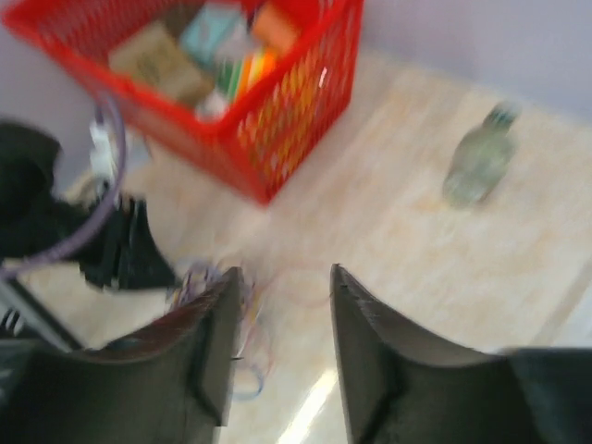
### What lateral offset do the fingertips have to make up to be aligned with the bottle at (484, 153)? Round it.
right 23 centimetres

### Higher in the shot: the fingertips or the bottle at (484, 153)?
the bottle at (484, 153)

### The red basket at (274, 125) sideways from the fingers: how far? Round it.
left 2 centimetres

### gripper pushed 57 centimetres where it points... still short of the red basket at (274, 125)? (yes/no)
no

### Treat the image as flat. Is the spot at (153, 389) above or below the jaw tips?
below

